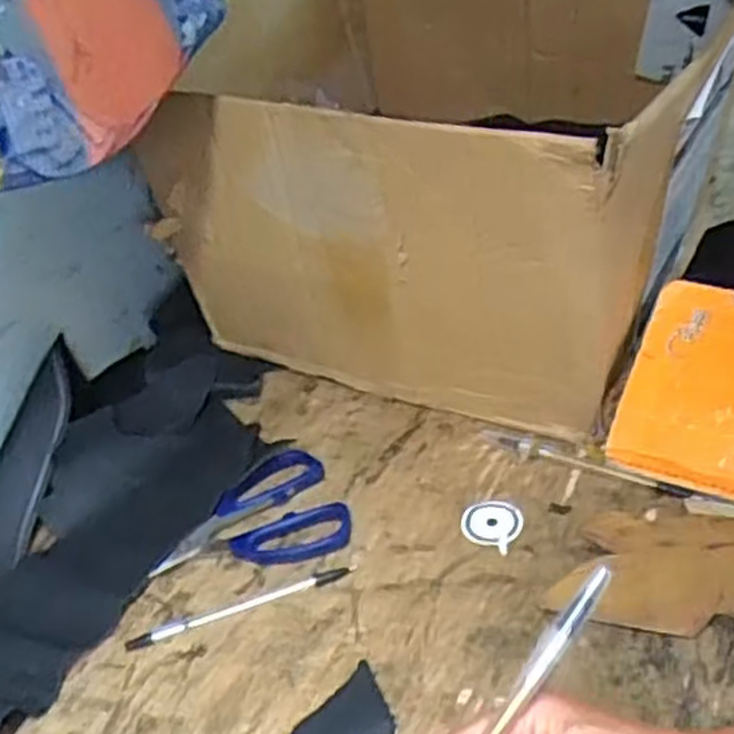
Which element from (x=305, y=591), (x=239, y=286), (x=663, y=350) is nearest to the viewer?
(x=305, y=591)

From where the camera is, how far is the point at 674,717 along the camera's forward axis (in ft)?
1.377

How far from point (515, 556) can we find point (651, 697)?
122 mm

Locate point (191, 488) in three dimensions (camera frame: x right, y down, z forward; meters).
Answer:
(-0.123, 0.087, 0.613)

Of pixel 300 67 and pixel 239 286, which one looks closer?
pixel 239 286

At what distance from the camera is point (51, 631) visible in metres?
0.518

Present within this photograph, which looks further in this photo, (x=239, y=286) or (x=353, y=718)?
(x=239, y=286)

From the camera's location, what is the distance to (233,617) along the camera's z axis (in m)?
0.519

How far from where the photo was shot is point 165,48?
1.537ft

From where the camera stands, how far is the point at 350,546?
1.808 feet

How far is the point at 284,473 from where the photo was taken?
61.3 cm

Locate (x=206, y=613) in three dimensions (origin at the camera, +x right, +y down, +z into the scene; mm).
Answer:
(-97, 151, 525)

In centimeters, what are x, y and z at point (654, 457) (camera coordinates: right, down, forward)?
(19.1, 6.0, 55.0)

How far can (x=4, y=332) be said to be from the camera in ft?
2.038

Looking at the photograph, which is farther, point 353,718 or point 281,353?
point 281,353

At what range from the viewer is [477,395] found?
0.618m

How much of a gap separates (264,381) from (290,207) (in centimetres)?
19.0

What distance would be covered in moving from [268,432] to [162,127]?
0.230 m

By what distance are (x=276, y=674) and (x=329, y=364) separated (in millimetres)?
264

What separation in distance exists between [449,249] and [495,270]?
3.2 cm

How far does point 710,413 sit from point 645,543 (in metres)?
0.102

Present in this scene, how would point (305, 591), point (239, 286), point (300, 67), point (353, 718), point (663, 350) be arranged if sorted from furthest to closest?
point (300, 67) → point (239, 286) → point (663, 350) → point (305, 591) → point (353, 718)

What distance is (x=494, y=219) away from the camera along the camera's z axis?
50.5 centimetres
